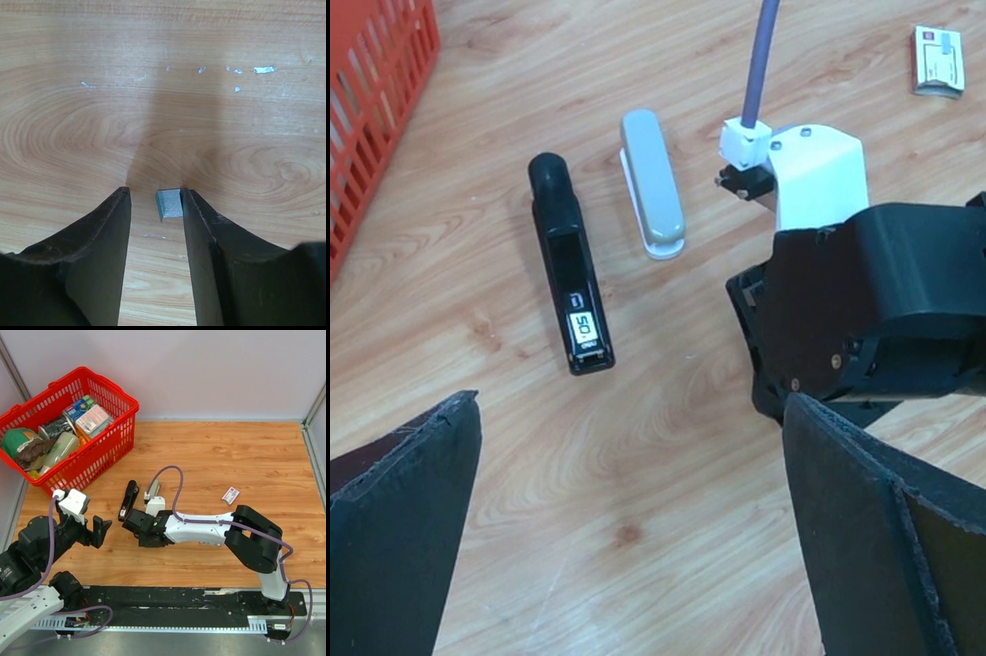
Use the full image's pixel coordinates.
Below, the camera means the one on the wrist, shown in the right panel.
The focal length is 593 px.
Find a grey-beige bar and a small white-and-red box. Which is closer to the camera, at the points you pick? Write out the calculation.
Grey-beige bar: at (651, 185), depth ≈ 41.7 cm
Small white-and-red box: at (938, 62), depth ≈ 50.1 cm
Comparison: 41.7 < 50.1
Answer: grey-beige bar
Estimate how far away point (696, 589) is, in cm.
35.8
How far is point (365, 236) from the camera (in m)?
0.45
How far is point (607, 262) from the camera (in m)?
0.44
